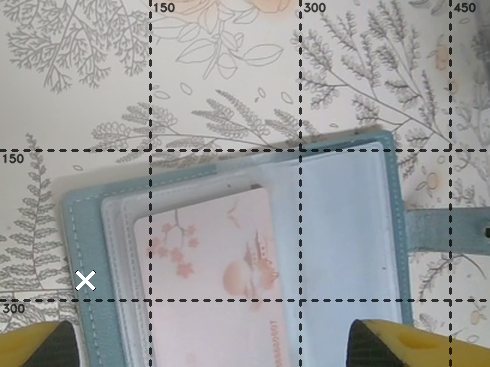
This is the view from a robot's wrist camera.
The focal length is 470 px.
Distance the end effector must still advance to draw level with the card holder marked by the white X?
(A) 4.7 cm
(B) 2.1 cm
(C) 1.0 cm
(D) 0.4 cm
(A)

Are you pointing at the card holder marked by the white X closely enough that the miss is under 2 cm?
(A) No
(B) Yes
(A)

